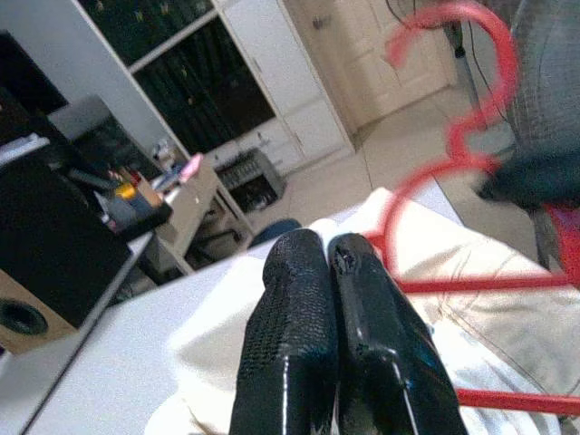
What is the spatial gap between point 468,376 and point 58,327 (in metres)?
0.82

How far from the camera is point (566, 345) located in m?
0.27

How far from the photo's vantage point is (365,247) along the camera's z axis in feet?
0.26

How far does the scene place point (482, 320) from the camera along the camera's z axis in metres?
0.32

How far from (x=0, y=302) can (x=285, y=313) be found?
0.93 metres

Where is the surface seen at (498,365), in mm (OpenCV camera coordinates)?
(149, 106, 261)

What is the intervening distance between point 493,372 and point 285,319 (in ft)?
0.85

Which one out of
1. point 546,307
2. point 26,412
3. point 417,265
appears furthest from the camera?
point 26,412

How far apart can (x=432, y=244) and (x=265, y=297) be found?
38.9 centimetres

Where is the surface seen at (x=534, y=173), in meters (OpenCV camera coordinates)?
(0.098, -0.018, 0.147)

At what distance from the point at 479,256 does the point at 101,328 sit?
715 millimetres

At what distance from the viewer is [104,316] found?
0.78 metres

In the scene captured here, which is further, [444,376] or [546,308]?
[546,308]

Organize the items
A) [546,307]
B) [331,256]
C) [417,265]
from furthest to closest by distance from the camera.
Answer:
[417,265] > [546,307] > [331,256]

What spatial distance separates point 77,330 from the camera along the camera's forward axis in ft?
2.56

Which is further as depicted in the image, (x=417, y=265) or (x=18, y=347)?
(x=18, y=347)

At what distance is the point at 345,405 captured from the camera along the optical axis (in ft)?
0.20

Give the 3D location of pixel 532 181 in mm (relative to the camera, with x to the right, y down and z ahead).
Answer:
(98, -15, 147)

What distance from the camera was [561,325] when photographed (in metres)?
0.28

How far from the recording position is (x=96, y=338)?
2.353 ft

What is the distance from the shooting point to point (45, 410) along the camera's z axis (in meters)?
0.60

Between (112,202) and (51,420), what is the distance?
66.0 cm

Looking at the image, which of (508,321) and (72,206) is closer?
(508,321)
